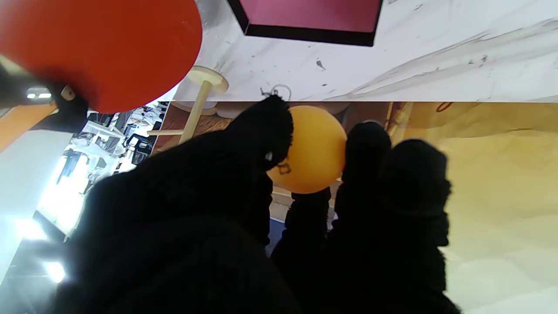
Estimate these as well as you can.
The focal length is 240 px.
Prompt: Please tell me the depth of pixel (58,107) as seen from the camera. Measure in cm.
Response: 21.2 cm.

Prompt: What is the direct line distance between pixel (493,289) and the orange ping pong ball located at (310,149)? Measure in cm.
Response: 41.4 cm.

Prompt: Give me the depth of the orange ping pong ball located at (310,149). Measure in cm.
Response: 10.8 cm.

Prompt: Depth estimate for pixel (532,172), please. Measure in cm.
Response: 35.9 cm.

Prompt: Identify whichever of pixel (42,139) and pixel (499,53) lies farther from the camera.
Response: Pixel (42,139).

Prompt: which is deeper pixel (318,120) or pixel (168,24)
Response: Pixel (168,24).

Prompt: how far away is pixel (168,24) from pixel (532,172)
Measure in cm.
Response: 53.3 cm.

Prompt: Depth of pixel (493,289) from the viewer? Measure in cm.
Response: 33.2 cm.

